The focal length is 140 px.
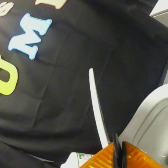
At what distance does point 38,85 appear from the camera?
103.8cm

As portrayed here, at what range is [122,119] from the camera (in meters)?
1.13

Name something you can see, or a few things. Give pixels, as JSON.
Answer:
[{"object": "lid", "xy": [96, 106]}]

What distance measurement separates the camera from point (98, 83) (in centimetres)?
108.2

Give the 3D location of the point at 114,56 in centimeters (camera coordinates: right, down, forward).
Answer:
(23.9, -25.7, 107.4)

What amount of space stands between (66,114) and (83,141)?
1.056ft

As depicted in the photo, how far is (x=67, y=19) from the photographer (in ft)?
3.31

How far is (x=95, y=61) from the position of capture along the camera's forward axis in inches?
41.85

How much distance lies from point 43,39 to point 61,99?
0.56 m

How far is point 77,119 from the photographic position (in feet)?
3.59

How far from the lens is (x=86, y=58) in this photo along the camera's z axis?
1054mm

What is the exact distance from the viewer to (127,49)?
1079 mm

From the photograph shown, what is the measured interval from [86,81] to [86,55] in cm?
23.1

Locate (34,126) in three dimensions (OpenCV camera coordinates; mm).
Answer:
(-434, 392, 1052)

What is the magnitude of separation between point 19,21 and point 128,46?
38.83 inches
